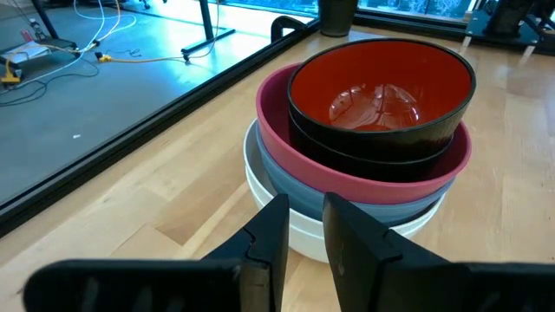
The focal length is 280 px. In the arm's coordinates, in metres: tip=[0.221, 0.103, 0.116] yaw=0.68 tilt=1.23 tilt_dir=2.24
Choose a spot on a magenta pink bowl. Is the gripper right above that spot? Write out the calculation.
Magenta pink bowl: pixel (361, 190)
Going straight down, the gripper lands: below the image
Offset right in the image ≈ 0.035 m
Offset up in the image ≈ 0.034 m
Image right, in the arm's axes = (cos(yaw), sin(yaw)) = (cos(0.68), sin(0.68)) = (0.778, 0.629)
Image up, in the arm's axes = (-sin(yaw), cos(yaw)) = (-0.629, 0.778)
Move = offset right × image right + offset up × image up = 0.035 × (0.778, 0.629) + 0.034 × (-0.629, 0.778) = (0.006, 0.048) m
New position = tip + move = (0.221, 0.103) + (0.006, 0.048) = (0.227, 0.151) m
Length of the move = √(0.006² + 0.048²) = 0.048 m
Lined up (within 0.02 m)? 0.048 ≥ 0.02, so no
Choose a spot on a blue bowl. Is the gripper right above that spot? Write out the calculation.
Blue bowl: pixel (392, 215)
Going straight down, the gripper lands: below the image
Offset right in the image ≈ 0.057 m
Offset up in the image ≈ 0.034 m
Image right, in the arm's axes = (cos(yaw), sin(yaw)) = (cos(0.68), sin(0.68)) = (0.778, 0.629)
Image up, in the arm's axes = (-sin(yaw), cos(yaw)) = (-0.629, 0.778)
Move = offset right × image right + offset up × image up = 0.057 × (0.778, 0.629) + 0.034 × (-0.629, 0.778) = (0.023, 0.062) m
New position = tip + move = (0.221, 0.103) + (0.023, 0.062) = (0.244, 0.165) m
Length of the move = √(0.023² + 0.062²) = 0.066 m
Lined up (within 0.02 m)? 0.066 ≥ 0.02, so no
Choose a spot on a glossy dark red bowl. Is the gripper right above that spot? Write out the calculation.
Glossy dark red bowl: pixel (380, 92)
Going straight down, the gripper lands: below the image
Offset right in the image ≈ 0.076 m
Offset up in the image ≈ 0.146 m
Image right, in the arm's axes = (cos(yaw), sin(yaw)) = (cos(0.68), sin(0.68)) = (0.778, 0.629)
Image up, in the arm's axes = (-sin(yaw), cos(yaw)) = (-0.629, 0.778)
Move = offset right × image right + offset up × image up = 0.076 × (0.778, 0.629) + 0.146 × (-0.629, 0.778) = (-0.033, 0.161) m
New position = tip + move = (0.221, 0.103) + (-0.033, 0.161) = (0.188, 0.264) m
Length of the move = √((-0.033)² + 0.161²) = 0.164 m
Lined up (within 0.02 m)? 0.164 ≥ 0.02, so no
